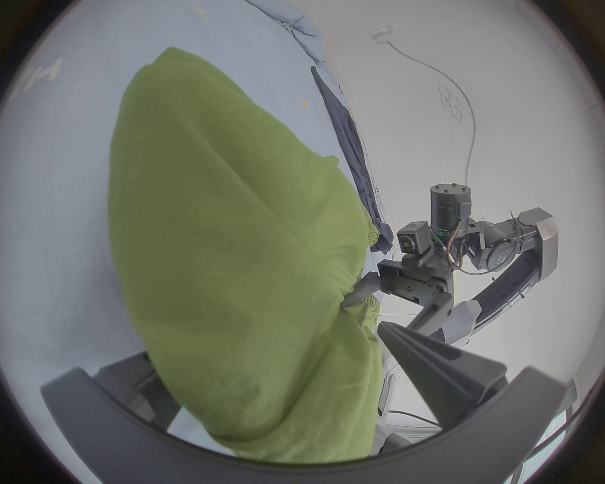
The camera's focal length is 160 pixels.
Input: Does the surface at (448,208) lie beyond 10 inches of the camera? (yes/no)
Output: no
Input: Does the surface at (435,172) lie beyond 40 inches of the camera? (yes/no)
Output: no
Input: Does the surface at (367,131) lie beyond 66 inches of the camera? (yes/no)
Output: no
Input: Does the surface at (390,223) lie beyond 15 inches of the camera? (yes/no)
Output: yes
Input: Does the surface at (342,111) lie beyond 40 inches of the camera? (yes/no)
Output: no
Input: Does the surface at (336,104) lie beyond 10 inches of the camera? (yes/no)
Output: yes
